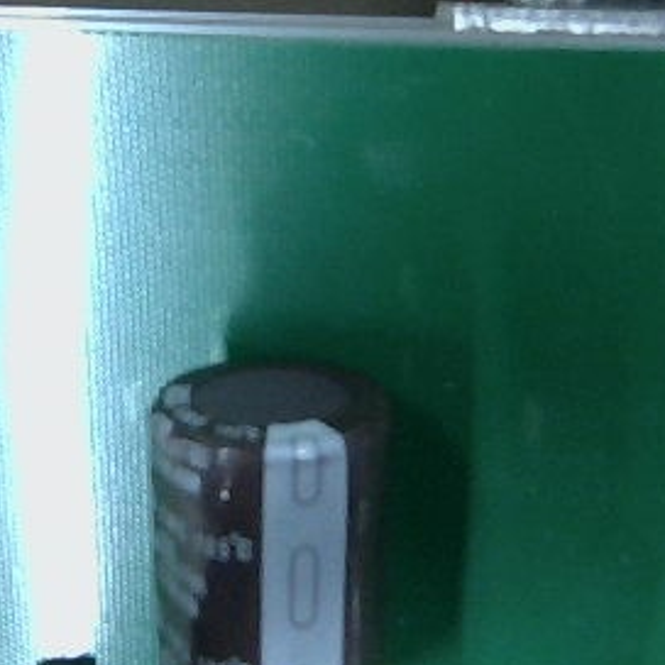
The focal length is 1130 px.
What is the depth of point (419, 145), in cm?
14.5
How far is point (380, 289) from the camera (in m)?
0.151
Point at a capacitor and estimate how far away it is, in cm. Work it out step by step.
Pixel: (270, 451)
Edge pixels: (157, 594), (377, 594)
Size in pixels = 377 − 157 = 220 px
Actual size ≈ 2.8 cm
Depth = focal length × actual size ÷ size in pixels = 1130 × 2.8 ÷ 220 = 14.4 cm
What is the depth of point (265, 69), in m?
0.146
